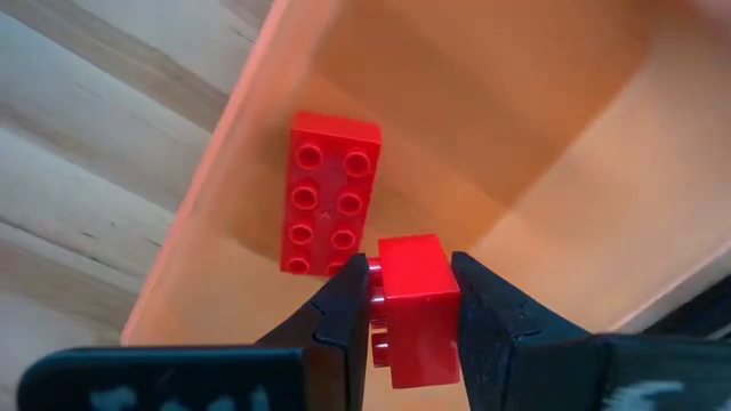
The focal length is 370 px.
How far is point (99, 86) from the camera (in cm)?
13.4
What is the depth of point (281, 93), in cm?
13.7
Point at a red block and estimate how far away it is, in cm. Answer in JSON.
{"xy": [336, 143], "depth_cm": 12.5}
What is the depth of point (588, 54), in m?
0.13
